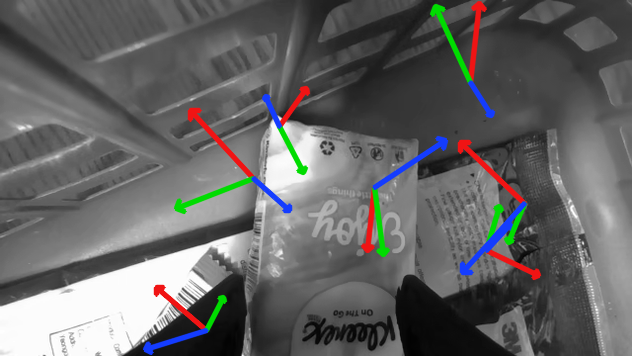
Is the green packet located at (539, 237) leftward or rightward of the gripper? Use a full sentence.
In this image, the green packet located at (539, 237) sits on the gripper's right.
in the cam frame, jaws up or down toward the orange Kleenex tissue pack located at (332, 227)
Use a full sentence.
Per the wrist feed, pointing the jaws at the orange Kleenex tissue pack located at (332, 227) needs a move up.
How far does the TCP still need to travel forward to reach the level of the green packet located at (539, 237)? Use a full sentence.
Counting only the direction the gripper points, the green packet located at (539, 237) is ahead of the jaw tips by 54 millimetres.
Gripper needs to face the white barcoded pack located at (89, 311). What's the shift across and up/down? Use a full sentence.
The horizontal and vertical correction to target the white barcoded pack located at (89, 311) is 74 millimetres to the left and 13 millimetres down.
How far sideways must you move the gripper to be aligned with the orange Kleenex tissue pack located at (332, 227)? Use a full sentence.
The lateral offset of the orange Kleenex tissue pack located at (332, 227) from the gripper fingertips is 5 millimetres to the right.
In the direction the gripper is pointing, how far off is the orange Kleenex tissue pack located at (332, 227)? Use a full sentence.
Counting only the direction the gripper points, the orange Kleenex tissue pack located at (332, 227) is ahead of the jaw tips by 5 millimetres.
